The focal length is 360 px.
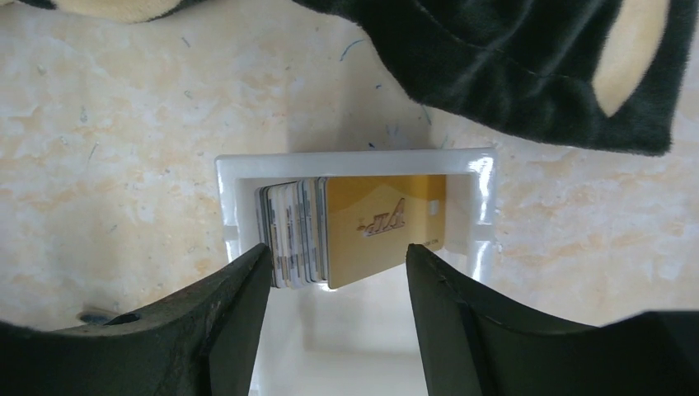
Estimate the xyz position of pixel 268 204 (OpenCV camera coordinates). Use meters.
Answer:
(-0.040, 0.002, 0.174)

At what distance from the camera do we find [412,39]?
177mm

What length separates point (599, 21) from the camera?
0.174 m

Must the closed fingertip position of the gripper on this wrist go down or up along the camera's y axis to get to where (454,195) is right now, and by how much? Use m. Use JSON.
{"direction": "up", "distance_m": 0.023}

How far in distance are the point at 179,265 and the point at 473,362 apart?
24.1 centimetres

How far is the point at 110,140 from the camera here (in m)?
0.243

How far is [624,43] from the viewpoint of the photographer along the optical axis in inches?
7.27

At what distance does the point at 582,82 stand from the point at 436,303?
164 millimetres

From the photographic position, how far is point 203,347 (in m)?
0.078

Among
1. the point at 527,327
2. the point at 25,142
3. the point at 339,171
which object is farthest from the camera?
the point at 25,142

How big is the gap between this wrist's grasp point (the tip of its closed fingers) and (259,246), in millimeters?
33

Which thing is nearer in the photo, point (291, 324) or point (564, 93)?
point (564, 93)

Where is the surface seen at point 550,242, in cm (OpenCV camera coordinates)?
(12.8, 2.7, 22.7)

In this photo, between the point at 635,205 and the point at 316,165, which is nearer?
the point at 316,165

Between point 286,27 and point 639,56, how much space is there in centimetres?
19.6

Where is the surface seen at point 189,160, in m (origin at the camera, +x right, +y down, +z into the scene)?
(-0.108, -0.027, 0.240)

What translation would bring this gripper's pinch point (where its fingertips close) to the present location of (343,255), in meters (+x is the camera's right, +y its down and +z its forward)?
(0.001, 0.006, 0.022)

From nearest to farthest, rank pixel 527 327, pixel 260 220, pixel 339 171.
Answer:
pixel 527 327 → pixel 339 171 → pixel 260 220

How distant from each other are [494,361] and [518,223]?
7.15 inches

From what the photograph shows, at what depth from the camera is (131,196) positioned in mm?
252

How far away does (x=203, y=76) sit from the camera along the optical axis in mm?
225

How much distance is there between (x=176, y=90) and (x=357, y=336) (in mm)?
209

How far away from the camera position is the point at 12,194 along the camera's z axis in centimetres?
26.2

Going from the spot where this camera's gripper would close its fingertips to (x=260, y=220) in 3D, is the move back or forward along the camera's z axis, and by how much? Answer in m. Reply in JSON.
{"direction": "forward", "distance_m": 0.025}

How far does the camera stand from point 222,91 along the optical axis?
22.6cm

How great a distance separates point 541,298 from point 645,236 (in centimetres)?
7.2
